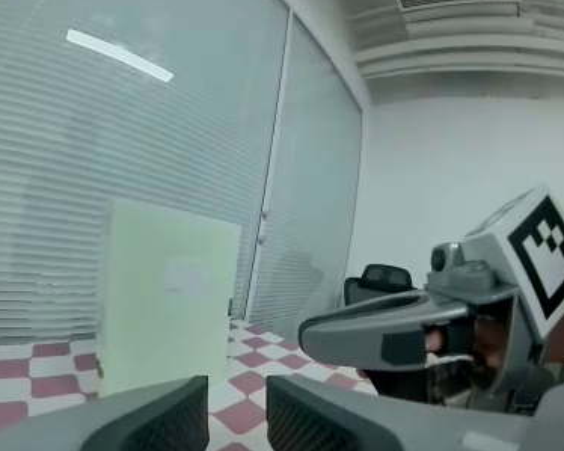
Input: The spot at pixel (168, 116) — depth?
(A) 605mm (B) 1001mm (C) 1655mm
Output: A
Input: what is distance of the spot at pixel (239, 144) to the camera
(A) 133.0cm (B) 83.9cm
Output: B
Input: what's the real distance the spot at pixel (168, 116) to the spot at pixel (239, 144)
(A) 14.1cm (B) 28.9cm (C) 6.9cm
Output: B
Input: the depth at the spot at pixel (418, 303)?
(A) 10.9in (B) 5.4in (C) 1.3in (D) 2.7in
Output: B
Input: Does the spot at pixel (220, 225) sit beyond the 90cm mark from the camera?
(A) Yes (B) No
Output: B
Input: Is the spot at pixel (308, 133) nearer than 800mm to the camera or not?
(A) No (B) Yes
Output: A
